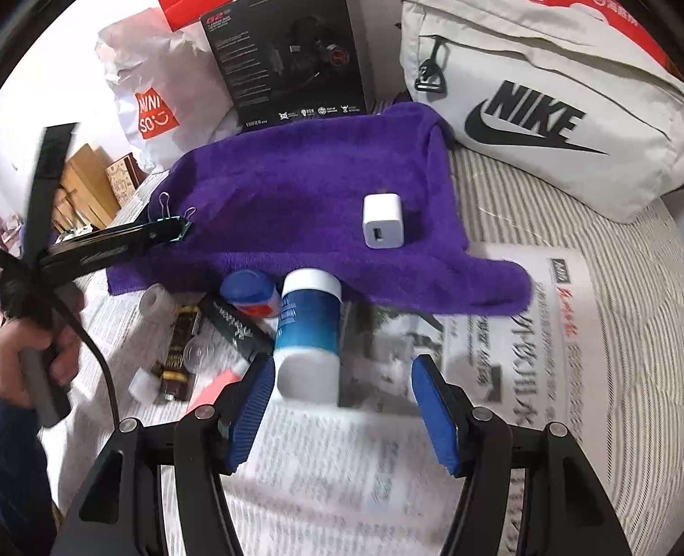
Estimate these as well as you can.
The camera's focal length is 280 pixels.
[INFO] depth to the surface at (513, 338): 5.5 in
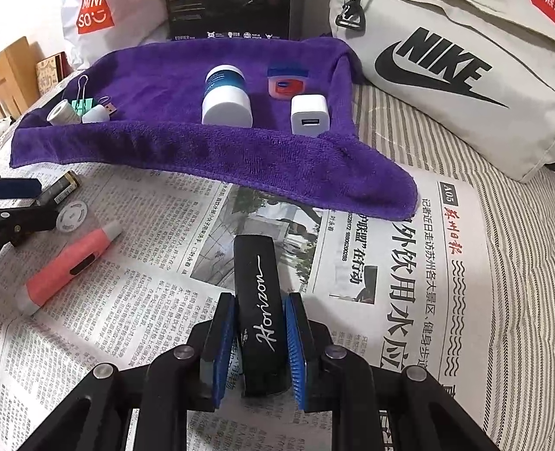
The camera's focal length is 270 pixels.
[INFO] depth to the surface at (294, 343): 3.4 in
